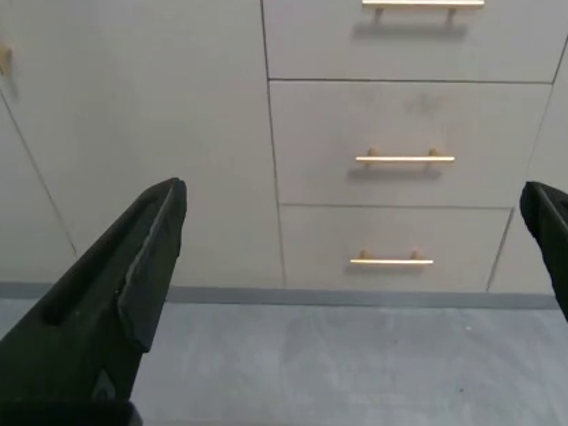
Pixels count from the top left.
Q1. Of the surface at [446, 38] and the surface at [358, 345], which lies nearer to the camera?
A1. surface at [446, 38]

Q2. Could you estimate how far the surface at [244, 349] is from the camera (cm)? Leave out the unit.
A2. 90.2

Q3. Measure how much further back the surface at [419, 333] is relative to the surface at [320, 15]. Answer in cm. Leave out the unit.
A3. 33.9

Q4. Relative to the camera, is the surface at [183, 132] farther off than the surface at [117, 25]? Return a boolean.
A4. true

